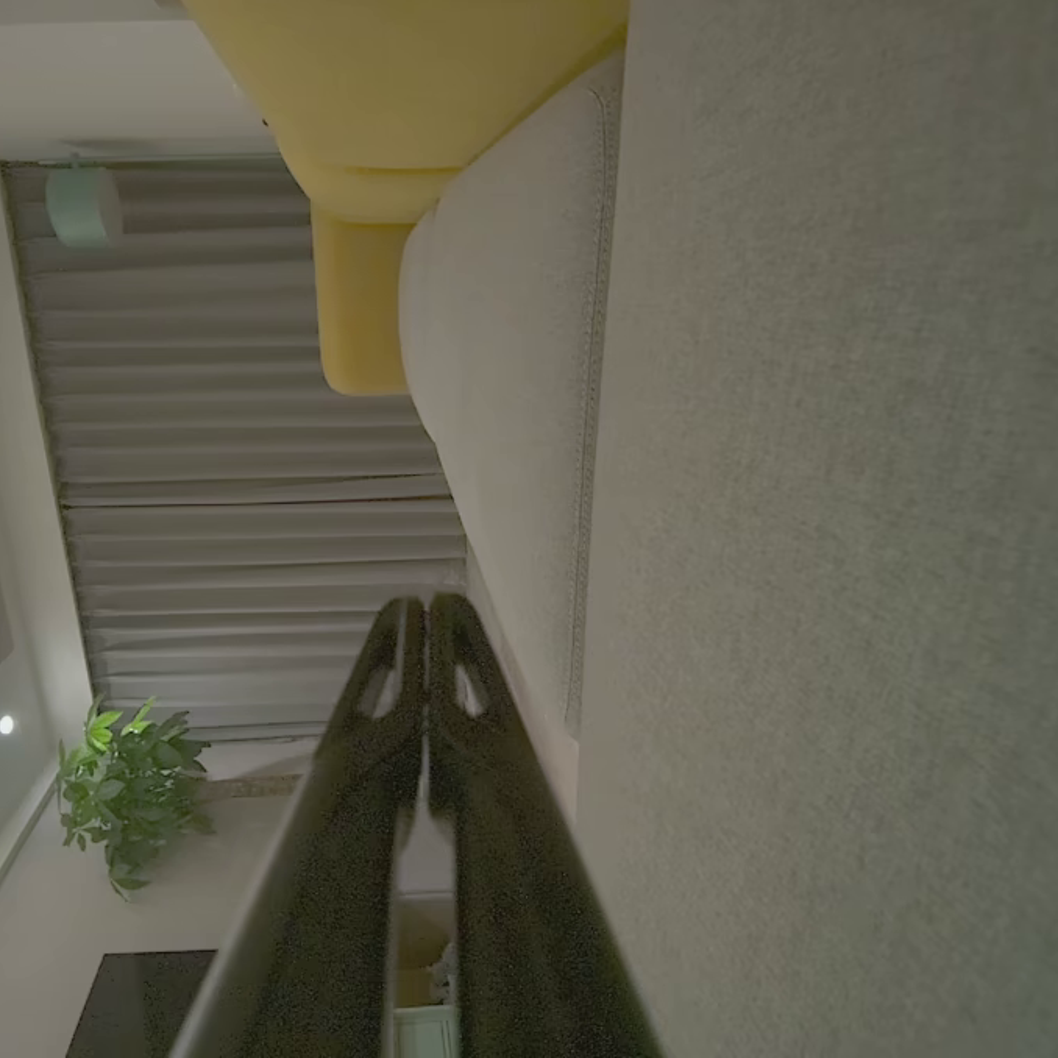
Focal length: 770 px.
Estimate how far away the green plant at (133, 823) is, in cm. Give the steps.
True span ≈ 76.9 cm
Edge pixels: (131, 711), (135, 889)
Span in the image = √((135 − 131)² + (889 − 711)²) = 178 px
Depth = focal length × true span ÷ span in the image = 770 × 76.9 ÷ 178 = 332.7 cm
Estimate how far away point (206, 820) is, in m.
3.731
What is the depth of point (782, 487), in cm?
20.1
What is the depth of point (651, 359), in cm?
30.0
